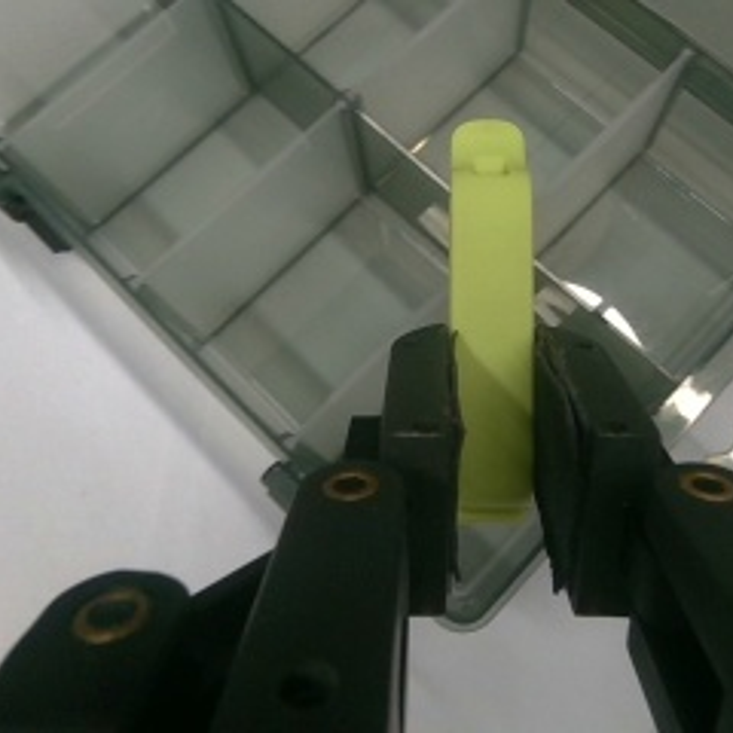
how far and which way, in camera directions (left/right, up/down, forward/back), is the box at column 297, row 230 from the yellow-green clip at column 493, row 306? Answer in mm. Positive means left and up and forward. 45, 26, 69
In the robot's view, is the yellow-green clip wider than 29 mm? (Y/N) N
